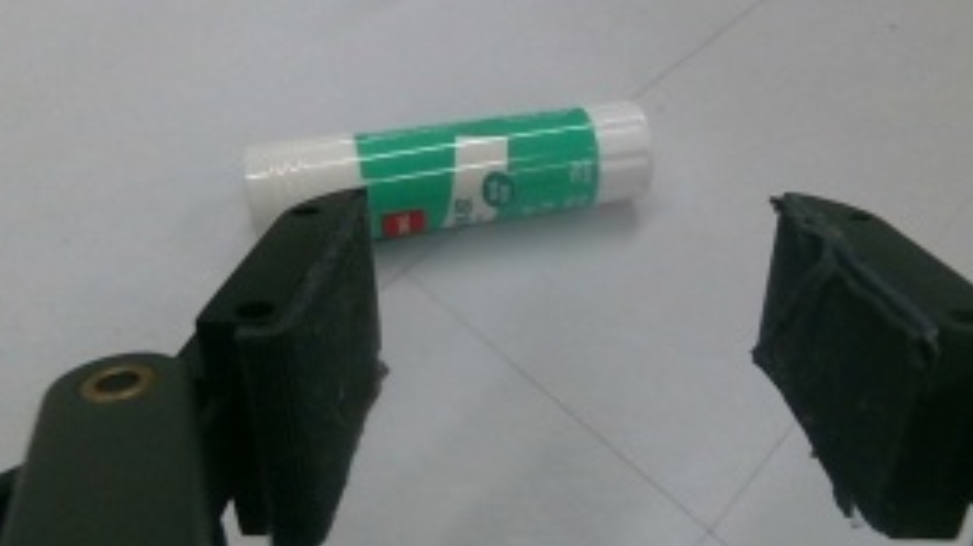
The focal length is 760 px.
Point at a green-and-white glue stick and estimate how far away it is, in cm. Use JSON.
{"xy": [498, 169], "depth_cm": 17.8}
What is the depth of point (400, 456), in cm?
16.0
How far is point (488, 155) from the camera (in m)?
0.177
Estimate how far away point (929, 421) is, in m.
0.080
